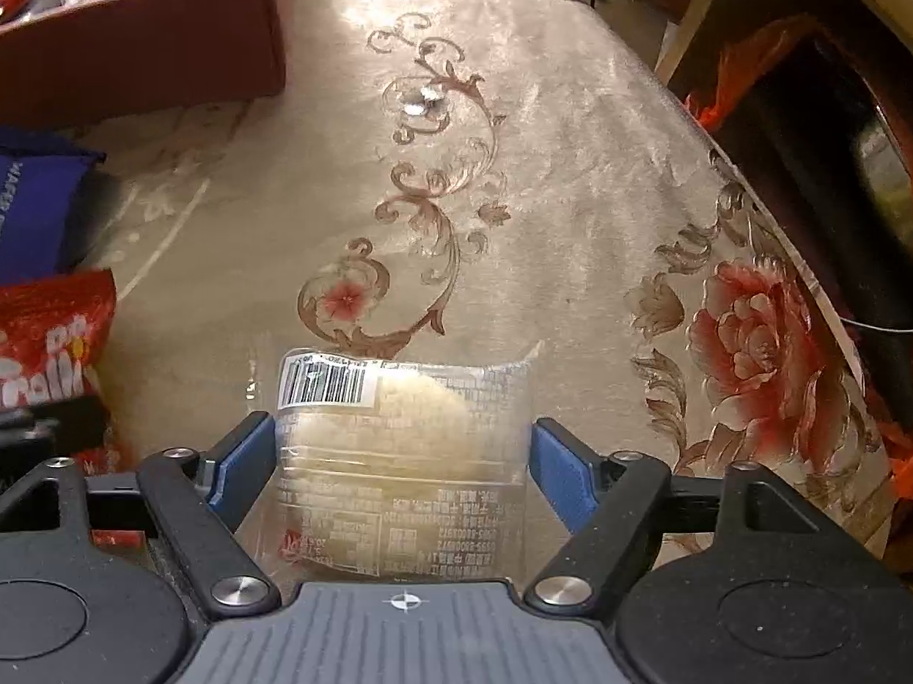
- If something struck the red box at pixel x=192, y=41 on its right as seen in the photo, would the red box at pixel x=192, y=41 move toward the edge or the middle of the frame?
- The edge.
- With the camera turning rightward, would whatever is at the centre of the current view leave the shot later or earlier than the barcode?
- Later.
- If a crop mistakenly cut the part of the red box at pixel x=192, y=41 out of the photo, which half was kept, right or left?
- Right.
